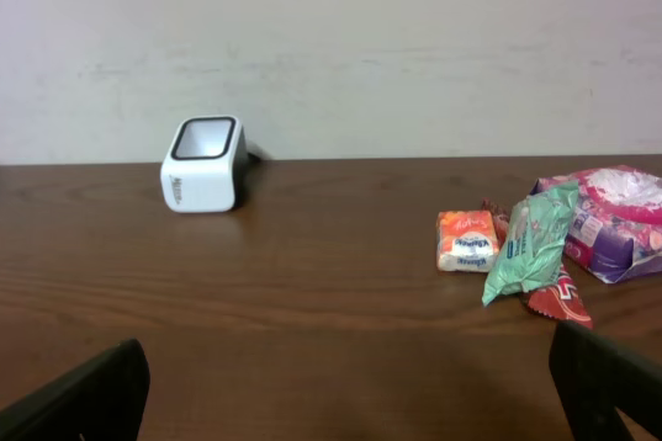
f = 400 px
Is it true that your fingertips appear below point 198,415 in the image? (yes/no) no
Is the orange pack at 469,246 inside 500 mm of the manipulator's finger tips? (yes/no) yes
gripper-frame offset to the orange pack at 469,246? right: 118 mm, down: 102 mm, forward: 250 mm
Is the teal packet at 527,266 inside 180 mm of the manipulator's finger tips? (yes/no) no
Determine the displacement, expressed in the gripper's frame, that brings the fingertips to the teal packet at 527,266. right: 147 mm, down: 92 mm, forward: 198 mm
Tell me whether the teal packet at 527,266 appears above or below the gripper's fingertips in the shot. above
